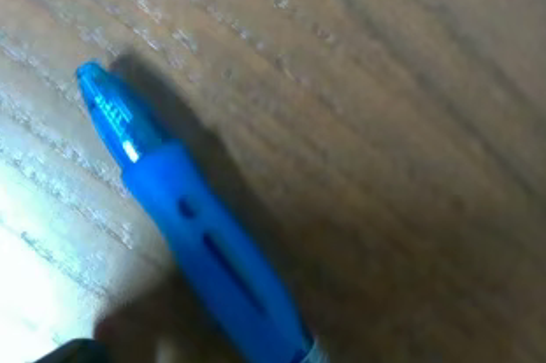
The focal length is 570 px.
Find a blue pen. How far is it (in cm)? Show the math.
Pixel: (227, 269)
Endpoints: (211, 311), (270, 267)
Apparent span = sqrt((270 - 211)^2 + (311 - 267)^2) = 74 px
Actual span ≈ 1.2 cm
Depth = focal length * actual span / apparent span = 570 * 1.2 / 74 = 9.2 cm
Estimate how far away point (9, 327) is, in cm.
9.6
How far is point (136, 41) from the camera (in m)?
0.094
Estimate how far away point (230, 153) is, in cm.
9.7
